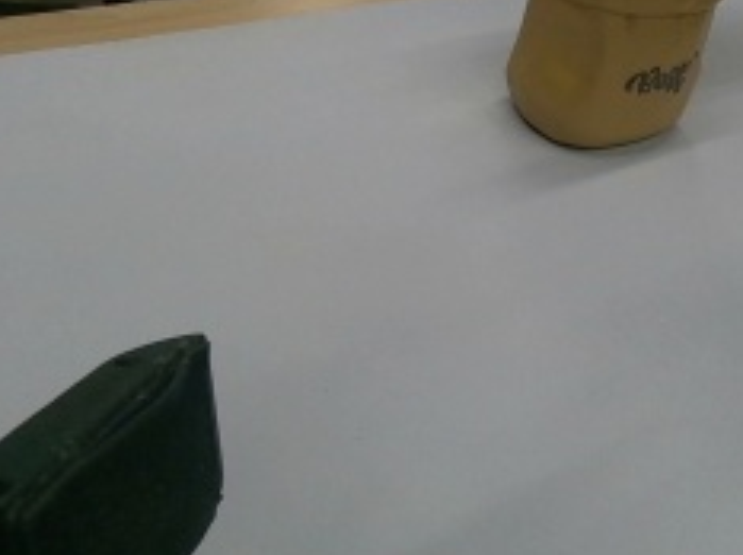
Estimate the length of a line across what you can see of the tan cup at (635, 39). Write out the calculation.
Actual span ≈ 7.5 cm
Opposite edges: (526, 10), (699, 57)
Span in pixels = √((699 - 526)² + (57 - 10)²) = 179 px
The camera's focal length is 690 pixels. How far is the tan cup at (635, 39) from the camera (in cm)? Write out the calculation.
Depth = focal length · actual span / span in pixels = 690 · 7.5 / 179 = 28.9 cm
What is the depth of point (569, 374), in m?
0.211
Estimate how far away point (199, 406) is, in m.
0.080
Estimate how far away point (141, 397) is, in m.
0.070
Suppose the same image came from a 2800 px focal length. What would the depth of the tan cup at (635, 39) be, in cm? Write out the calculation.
Depth = focal length · actual span / span in pixels = 2800 · 7.5 / 179 = 117.3 cm
